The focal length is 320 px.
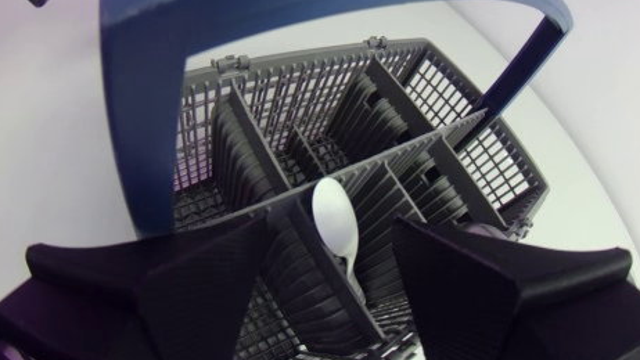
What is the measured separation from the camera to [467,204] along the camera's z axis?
0.19m

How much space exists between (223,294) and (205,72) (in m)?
0.13

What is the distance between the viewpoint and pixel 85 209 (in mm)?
194

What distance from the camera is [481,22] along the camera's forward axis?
1.836ft

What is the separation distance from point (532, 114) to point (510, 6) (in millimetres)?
239

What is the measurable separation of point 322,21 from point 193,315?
1.370 feet

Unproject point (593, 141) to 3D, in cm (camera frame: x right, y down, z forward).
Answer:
(53.9, -5.5, 44.6)

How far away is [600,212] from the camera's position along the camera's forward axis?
401mm

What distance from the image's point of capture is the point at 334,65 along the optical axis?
0.674 ft

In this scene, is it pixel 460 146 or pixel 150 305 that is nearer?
pixel 150 305

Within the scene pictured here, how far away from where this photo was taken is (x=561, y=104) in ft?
1.58

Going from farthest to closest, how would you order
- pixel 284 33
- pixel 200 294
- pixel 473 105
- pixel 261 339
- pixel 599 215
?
pixel 599 215 → pixel 284 33 → pixel 473 105 → pixel 261 339 → pixel 200 294

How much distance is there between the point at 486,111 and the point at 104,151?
0.30 m

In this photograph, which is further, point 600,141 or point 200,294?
point 600,141

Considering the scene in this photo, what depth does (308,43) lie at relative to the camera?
36.4 centimetres

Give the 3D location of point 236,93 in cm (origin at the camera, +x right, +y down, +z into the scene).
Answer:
(-4.9, -4.9, 17.2)

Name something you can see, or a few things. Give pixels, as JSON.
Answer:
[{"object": "cutlery basket", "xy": [459, 165]}, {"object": "spoon", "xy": [335, 226]}]

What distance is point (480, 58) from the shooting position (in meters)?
0.50
